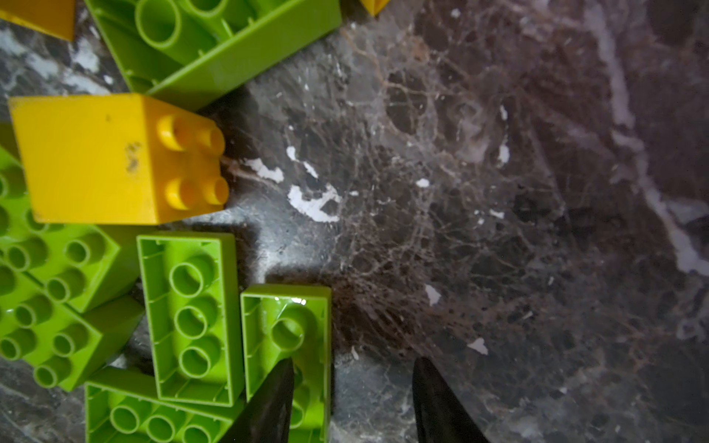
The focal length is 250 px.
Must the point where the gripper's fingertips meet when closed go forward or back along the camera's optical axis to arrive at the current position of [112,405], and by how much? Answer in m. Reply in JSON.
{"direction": "forward", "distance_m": 0.018}

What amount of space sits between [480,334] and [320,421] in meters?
0.07

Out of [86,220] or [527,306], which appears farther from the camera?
[527,306]

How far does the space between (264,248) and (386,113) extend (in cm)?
6.7

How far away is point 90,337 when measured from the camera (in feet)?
0.31

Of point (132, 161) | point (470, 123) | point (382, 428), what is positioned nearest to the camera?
point (132, 161)

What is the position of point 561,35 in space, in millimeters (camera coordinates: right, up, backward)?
(67, 57, -80)

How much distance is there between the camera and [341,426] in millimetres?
112

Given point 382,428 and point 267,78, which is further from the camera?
point 382,428

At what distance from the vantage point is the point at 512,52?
8.2 centimetres

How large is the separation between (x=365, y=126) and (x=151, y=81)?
0.07 meters

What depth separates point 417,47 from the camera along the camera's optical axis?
0.08m

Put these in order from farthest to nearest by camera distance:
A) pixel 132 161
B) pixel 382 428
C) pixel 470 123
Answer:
pixel 382 428
pixel 470 123
pixel 132 161

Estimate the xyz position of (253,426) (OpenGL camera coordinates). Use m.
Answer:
(-0.025, -0.047, -0.063)

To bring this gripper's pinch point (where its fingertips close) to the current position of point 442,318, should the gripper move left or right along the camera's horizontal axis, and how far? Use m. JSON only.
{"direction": "right", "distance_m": 0.036}

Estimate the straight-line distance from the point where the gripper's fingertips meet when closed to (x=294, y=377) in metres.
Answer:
0.02

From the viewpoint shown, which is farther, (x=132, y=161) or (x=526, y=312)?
(x=526, y=312)

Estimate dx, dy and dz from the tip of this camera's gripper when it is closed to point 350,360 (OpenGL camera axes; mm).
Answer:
(-1, -3, -11)

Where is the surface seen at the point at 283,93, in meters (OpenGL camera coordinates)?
(-0.024, 0.045, -0.090)

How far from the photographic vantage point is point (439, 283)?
97 millimetres

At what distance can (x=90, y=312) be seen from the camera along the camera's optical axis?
0.314 feet

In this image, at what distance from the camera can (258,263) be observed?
10.2cm

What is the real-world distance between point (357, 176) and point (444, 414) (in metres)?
0.07

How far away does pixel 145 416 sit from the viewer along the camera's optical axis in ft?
0.36

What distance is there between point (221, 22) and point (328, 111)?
38 millimetres

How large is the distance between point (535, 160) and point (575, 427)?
10.5 cm

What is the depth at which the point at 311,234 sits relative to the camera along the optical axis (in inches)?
3.86
